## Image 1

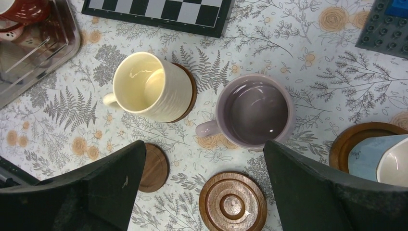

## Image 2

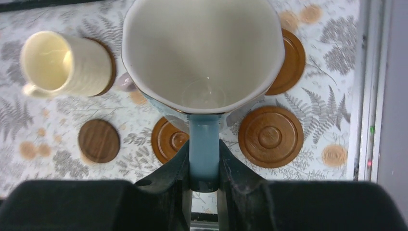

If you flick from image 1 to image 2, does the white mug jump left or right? left
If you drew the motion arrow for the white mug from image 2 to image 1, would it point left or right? right
